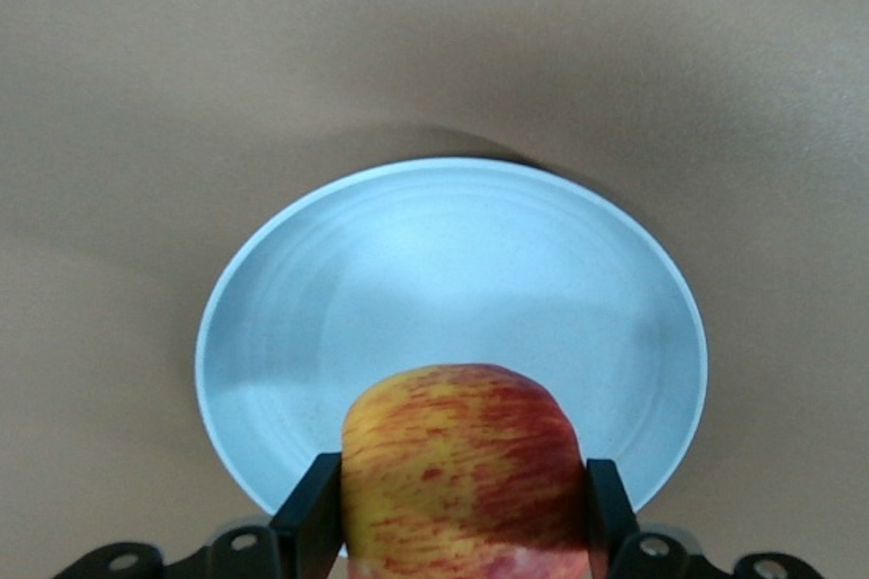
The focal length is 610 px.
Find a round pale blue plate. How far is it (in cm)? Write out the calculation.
Position in the image: (410, 264)
Edge pixels: (197, 337), (702, 331)
Apparent span = sqrt((702 - 197)**2 + (337 - 331)**2) = 505 px
True span ~ 18.9 cm
Depth = focal length * true span / apparent span = 610 * 18.9 / 505 = 22.8 cm
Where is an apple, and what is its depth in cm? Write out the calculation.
Position in the image: (465, 474)
Edge pixels: (342, 509), (584, 501)
Apparent span = sqrt((584 - 342)**2 + (509 - 501)**2) = 242 px
True span ~ 5.6 cm
Depth = focal length * true span / apparent span = 610 * 5.6 / 242 = 14.1 cm
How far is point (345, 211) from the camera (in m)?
0.219
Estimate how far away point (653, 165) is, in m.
0.228
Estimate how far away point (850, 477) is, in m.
0.305
